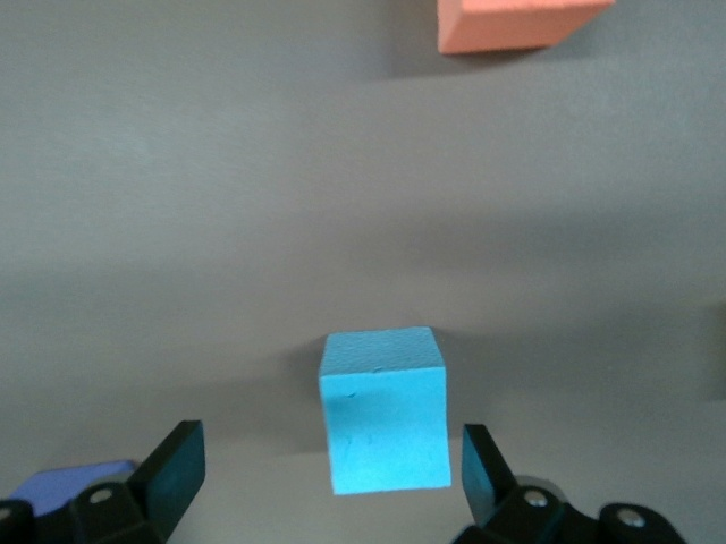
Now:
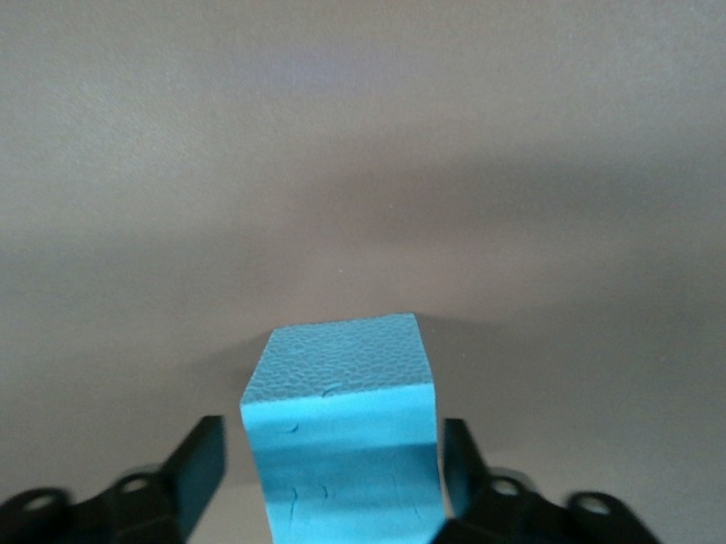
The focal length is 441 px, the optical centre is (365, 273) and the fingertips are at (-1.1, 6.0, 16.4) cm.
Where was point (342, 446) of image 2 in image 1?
[383, 408]
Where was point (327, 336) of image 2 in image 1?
[368, 339]
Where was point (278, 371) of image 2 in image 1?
[340, 358]
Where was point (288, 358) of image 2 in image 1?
[344, 352]
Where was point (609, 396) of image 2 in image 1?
[569, 394]
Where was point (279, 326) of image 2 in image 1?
[333, 332]
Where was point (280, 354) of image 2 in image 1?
[338, 349]
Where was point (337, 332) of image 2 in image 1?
[375, 337]
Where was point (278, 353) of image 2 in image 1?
[336, 348]
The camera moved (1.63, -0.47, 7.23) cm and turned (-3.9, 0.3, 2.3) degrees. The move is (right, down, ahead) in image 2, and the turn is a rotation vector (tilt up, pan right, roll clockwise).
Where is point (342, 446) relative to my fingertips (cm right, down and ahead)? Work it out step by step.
In image 1: (383, 408)
Lens distortion: small
With the camera's turn undone = (383, 408) rotated by (3.9, -0.3, -2.3) degrees = (385, 375)
Shift in y = 375 - 446 = -71 px
Pixels from centre = 375 - 273 = 102 px
Depth = (focal length * move down - pixels from centre * move ahead) / shift = (441 * (-0.47) - 102 * 7.23) / (-71) = (-207.27 - 737.46) / (-71) = -944.73 / (-71) = 13.3 cm
Right of the camera = (x - centre x) * depth / focal length = (342 - 365) * 13.3 / 441 = -0.7 cm
Down from the camera = (y - centre y) * depth / focal length = (446 - 273) * 13.3 / 441 = 5.2 cm
Offset = (right, down, depth) - fingertips = (-0.7, 5.2, 13.3) - (-1.1, 6.0, 16.4) = (0.4, -0.8, -3.1) cm
Between the fingers? maybe
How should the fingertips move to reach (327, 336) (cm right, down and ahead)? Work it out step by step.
In image 1: (368, 339)
Lens distortion: small
With the camera's turn undone = (368, 339) rotated by (3.9, -0.3, -2.3) degrees = (368, 308)
Shift in x = 368 - 327 = 41 px
Pixels from centre = 368 - 365 = 3 px
Depth = (focal length * move right - pixels from centre * move ahead) / shift = (441 * 1.63 - 3 * 7.23) / 41 = (718.83 - 21.69) / 41 = 697.14 / 41 = 17.0 cm
Right of the camera = (x - centre x) * depth / focal length = (327 - 365) * 17.0 / 441 = -1.5 cm
Down from the camera = (y - centre y) * depth / focal length = (336 - 273) * 17.0 / 441 = 2.4 cm
Offset = (right, down, depth) - fingertips = (-1.5, 2.4, 17.0) - (-1.1, 6.0, 16.4) = (-0.4, -3.6, 0.6) cm
Between the fingers? no
